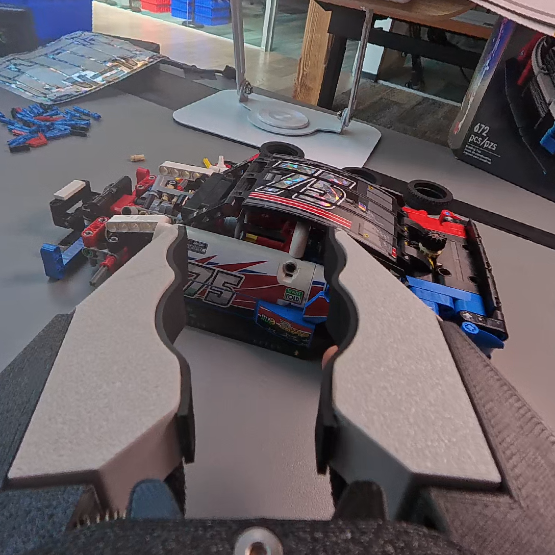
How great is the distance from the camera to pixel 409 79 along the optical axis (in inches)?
144.30

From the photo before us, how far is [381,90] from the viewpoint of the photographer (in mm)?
3477

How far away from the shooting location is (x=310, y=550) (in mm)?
51

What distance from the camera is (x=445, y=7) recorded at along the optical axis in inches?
13.48

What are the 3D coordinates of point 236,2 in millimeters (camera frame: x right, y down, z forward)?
(-45, -293, 428)

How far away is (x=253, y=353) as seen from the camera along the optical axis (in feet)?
0.74

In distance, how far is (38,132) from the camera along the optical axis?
38.3 centimetres

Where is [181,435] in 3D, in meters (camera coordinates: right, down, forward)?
(-0.017, 0.028, 0.072)

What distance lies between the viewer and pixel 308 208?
0.697 feet

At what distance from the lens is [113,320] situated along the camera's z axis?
90mm

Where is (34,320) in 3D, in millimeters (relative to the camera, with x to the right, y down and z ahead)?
(-132, 23, 216)

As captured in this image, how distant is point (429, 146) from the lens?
520mm
